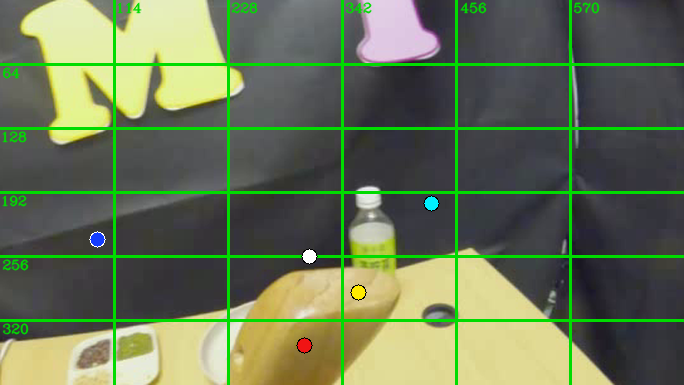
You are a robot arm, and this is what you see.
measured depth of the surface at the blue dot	0.62 m.
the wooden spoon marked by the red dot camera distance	0.08 m.
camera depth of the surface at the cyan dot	0.84 m.
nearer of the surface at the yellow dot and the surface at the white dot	The surface at the yellow dot.
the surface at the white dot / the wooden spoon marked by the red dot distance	0.71 m.
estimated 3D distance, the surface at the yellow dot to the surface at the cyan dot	0.78 m.
